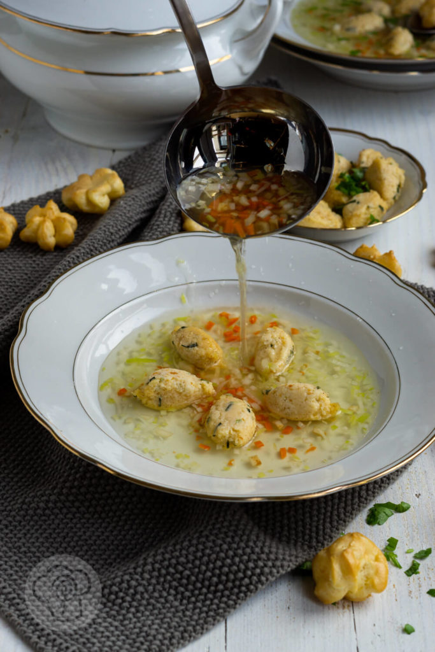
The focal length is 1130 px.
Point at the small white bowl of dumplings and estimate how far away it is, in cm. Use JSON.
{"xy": [364, 188], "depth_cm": 72.0}
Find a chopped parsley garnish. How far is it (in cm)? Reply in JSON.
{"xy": [385, 512], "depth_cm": 55.1}
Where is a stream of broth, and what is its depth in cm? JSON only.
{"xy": [242, 291], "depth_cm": 60.9}
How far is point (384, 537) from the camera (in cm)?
54.4
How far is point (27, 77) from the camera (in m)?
0.750
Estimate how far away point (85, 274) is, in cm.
62.2
